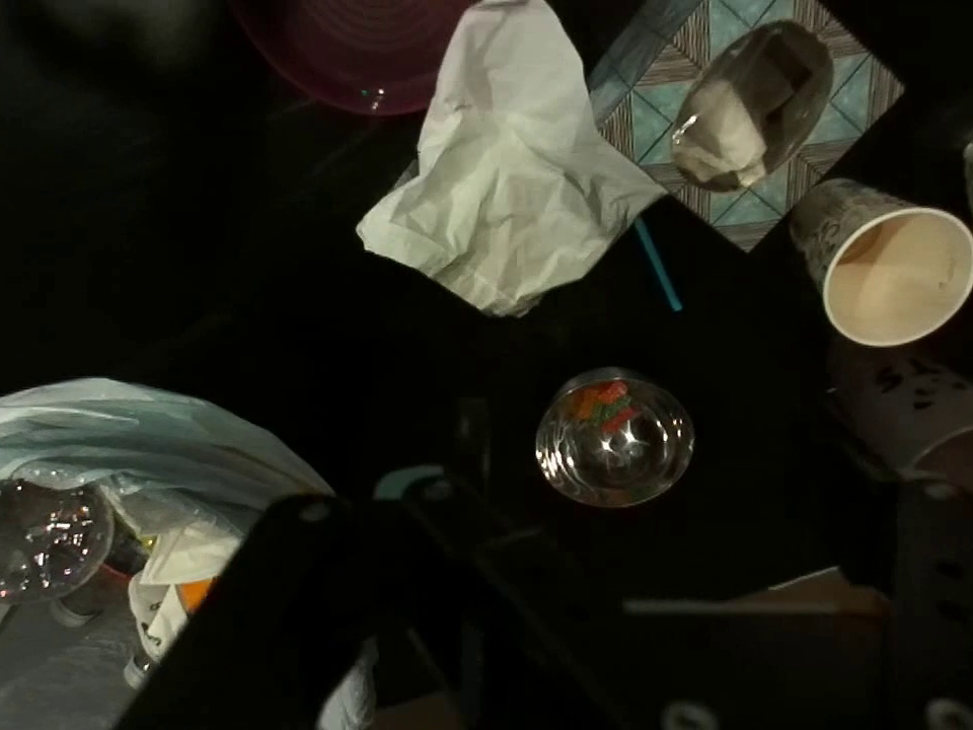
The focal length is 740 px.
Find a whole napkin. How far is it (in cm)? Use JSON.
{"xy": [513, 211], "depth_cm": 52.2}
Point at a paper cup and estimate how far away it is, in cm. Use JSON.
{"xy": [891, 254], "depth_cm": 50.2}
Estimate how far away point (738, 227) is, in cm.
41.3
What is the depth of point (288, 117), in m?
0.515
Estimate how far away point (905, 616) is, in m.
0.085
